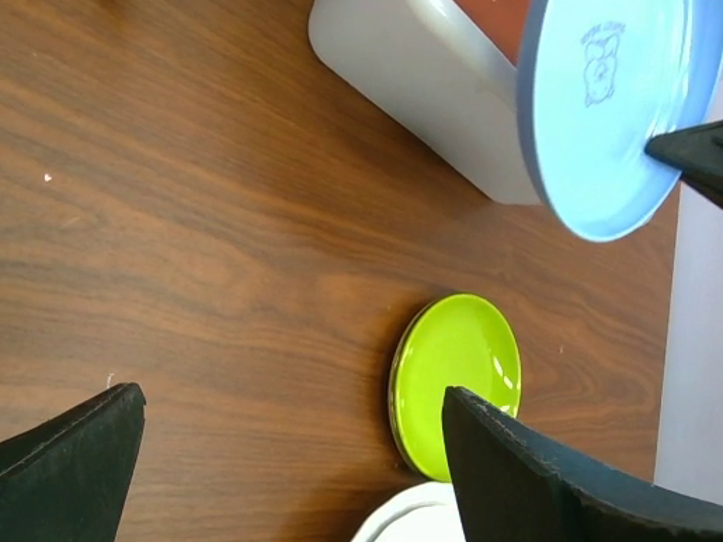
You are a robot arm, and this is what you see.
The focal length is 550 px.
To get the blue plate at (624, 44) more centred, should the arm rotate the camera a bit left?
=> No
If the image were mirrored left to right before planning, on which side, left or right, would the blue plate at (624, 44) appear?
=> Left
